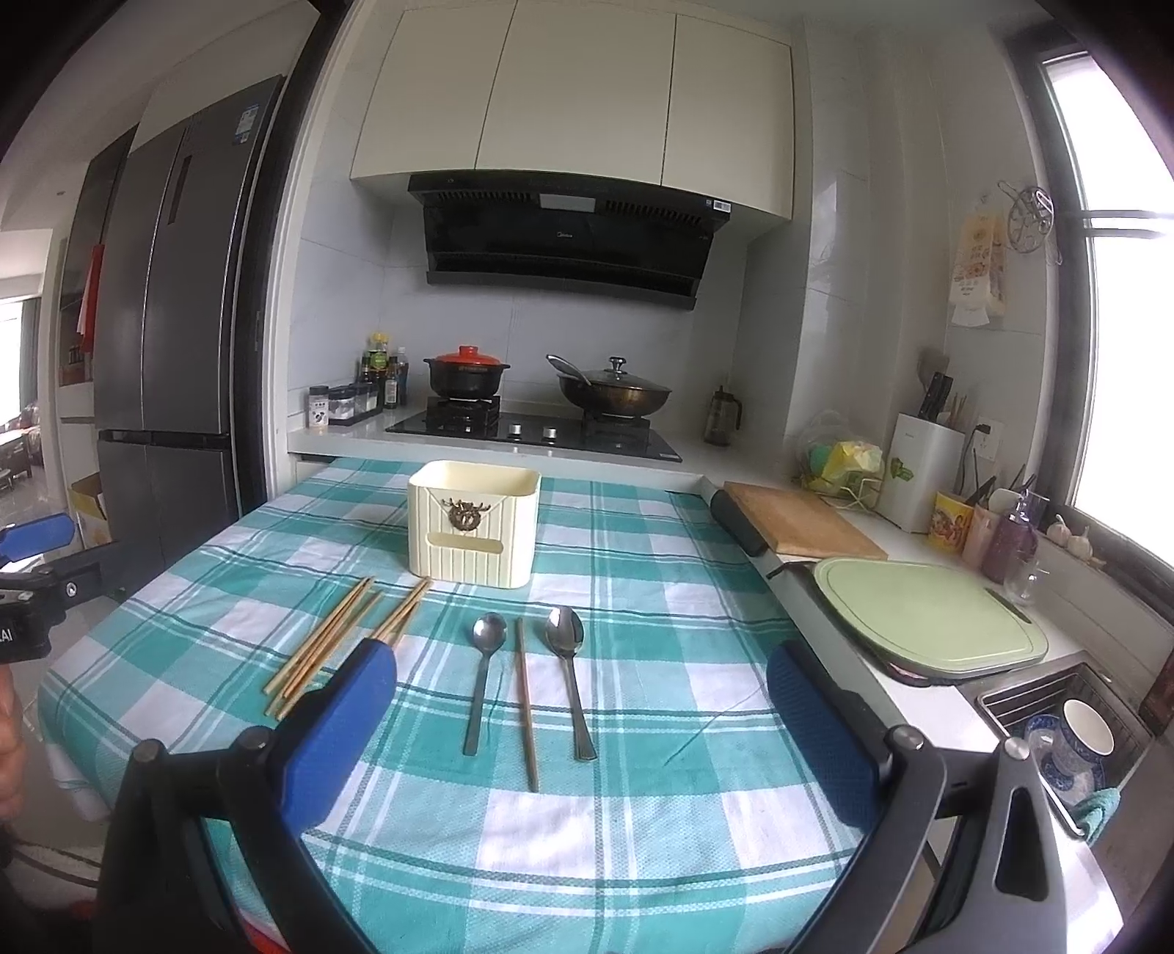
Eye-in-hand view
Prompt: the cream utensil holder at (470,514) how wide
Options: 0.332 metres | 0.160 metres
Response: 0.160 metres

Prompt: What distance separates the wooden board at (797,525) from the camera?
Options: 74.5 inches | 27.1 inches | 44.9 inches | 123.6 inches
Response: 27.1 inches

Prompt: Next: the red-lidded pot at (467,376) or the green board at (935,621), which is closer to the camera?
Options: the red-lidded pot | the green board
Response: the green board

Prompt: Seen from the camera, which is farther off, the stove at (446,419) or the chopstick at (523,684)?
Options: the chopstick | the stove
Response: the stove

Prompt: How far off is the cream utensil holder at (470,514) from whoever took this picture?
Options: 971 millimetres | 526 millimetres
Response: 526 millimetres

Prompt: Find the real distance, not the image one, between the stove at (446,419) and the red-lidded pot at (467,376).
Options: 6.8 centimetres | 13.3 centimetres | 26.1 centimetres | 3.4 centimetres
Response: 13.3 centimetres

